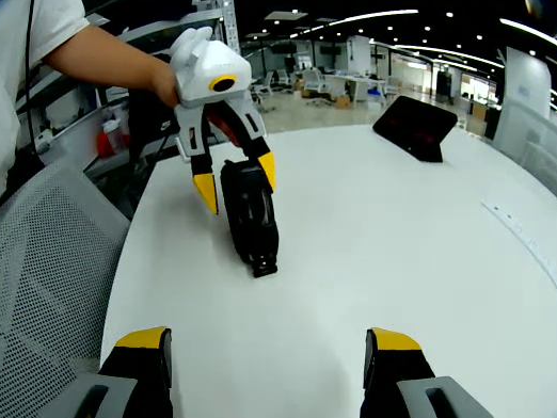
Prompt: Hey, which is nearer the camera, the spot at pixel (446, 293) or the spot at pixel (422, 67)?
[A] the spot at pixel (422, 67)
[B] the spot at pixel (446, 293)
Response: [B] the spot at pixel (446, 293)

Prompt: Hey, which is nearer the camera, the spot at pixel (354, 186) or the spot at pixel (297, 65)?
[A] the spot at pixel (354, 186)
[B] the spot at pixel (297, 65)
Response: [A] the spot at pixel (354, 186)

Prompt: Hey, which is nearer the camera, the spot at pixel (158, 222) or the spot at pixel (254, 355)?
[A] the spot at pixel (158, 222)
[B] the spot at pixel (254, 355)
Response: [B] the spot at pixel (254, 355)

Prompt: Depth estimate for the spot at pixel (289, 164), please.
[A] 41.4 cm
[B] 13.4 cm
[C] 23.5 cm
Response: [A] 41.4 cm

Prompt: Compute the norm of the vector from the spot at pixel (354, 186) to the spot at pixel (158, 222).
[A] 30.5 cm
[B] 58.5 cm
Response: [A] 30.5 cm

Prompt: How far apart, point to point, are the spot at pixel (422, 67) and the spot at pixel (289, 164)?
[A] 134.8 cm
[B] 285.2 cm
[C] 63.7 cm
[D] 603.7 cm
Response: [D] 603.7 cm

